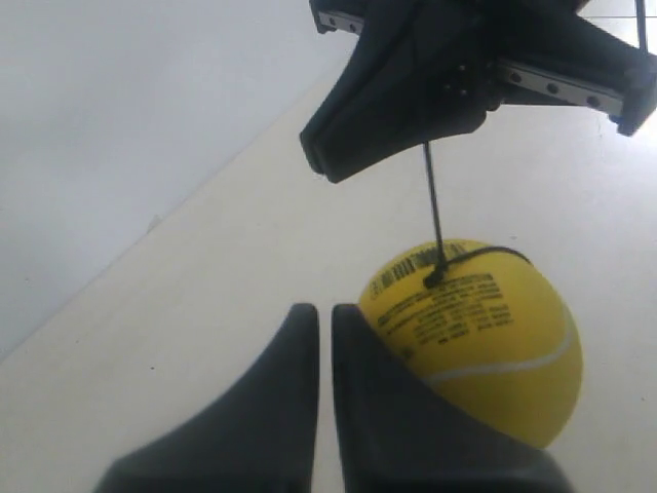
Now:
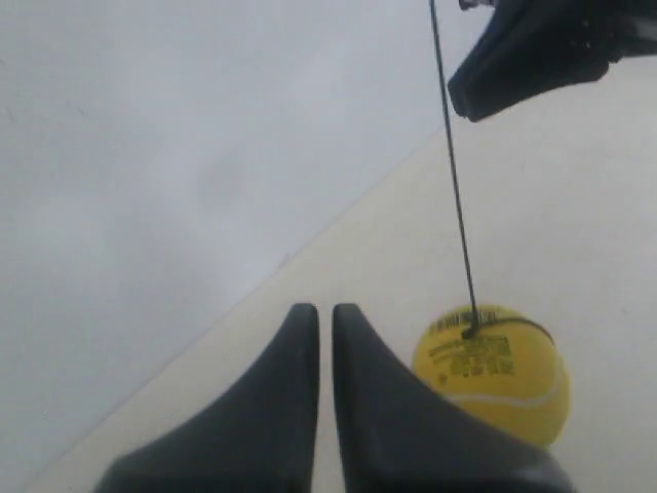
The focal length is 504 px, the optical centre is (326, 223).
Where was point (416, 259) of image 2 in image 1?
[306, 208]
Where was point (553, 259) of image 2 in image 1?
[447, 195]
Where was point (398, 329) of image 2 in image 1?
[289, 284]
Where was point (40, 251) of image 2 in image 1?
out of view
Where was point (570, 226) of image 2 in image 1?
[461, 161]
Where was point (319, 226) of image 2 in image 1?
[197, 182]
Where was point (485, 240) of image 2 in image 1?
[377, 183]
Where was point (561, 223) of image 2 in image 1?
[452, 159]
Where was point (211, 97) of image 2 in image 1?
[31, 15]
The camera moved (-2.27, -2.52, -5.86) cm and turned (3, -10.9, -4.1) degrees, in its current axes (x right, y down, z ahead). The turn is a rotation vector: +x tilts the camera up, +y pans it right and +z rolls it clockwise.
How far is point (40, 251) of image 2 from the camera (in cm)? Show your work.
Match in image 1: out of view, so can't triangulate
Estimated depth ≈ 38.8 cm
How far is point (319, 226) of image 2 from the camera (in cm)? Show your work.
Match in image 1: (197, 182)
Lens distortion: small
Corrected for the turn = (197, 182) rotated by (-3, 10.9, 4.1) degrees = (298, 204)
Parallax in y = 204 - 226 = -22 px
Pixels from centre = 204 - 223 = -19 px
Depth = (focal length * move down - pixels from centre * move ahead) / parallax = (504 * (-2.52) - (-19) * (-5.86)) / (-22) = (-1270.08 - 111.34) / (-22) = -1381.42 / (-22) = 62.8 cm
